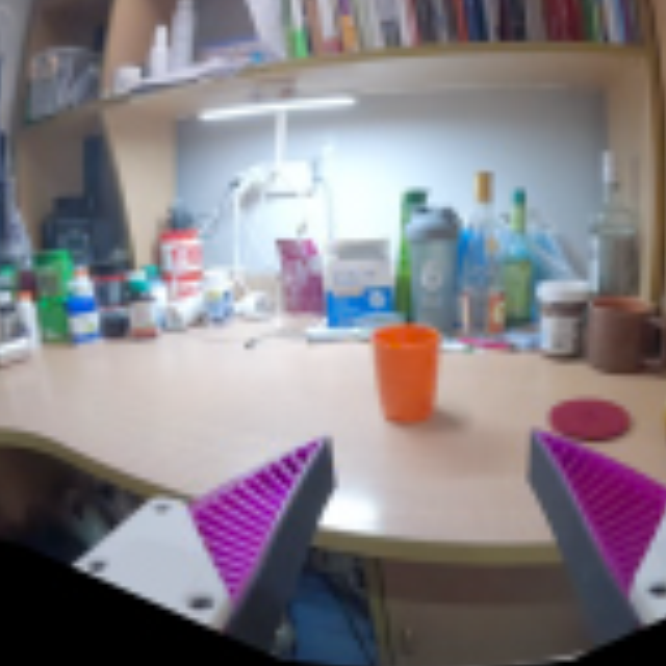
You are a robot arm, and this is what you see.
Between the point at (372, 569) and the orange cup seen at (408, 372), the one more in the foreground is the orange cup seen at (408, 372).
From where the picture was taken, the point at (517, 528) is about twelve inches away.
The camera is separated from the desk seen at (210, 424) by twenty-one inches.
